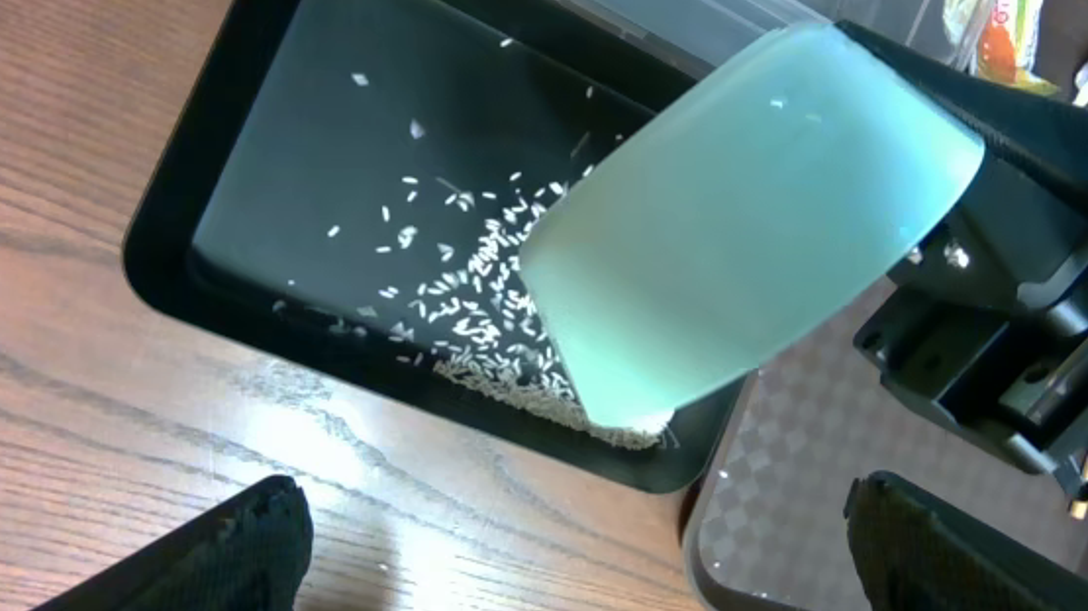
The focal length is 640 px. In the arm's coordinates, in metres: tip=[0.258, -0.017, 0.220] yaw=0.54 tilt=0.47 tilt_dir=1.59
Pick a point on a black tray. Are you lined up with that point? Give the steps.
Black tray: at (238, 263)
Spot straight below the gripper: (461, 326)
Gap right in the picture: about -0.103 m
Gap up in the picture: about 0.031 m
Picture right, in the arm's axes = (cos(yaw), sin(yaw)) = (cos(0.54), sin(0.54)) = (0.858, 0.514)
Picture up, in the arm's axes = (-sin(yaw), cos(yaw)) = (-0.514, 0.858)
Move = gap right * picture right + gap up * picture up = -0.103 * (0.858, 0.514) + 0.031 * (-0.514, 0.858) = (-0.104, -0.026) m
New position = tip + move = (0.258, -0.017) + (-0.104, -0.026) = (0.154, -0.043) m
Distance to move = sqrt((-0.104)^2 + (-0.026)^2) = 0.107 m
Lined up (within 0.02 m)? 0.107 >= 0.02, so no
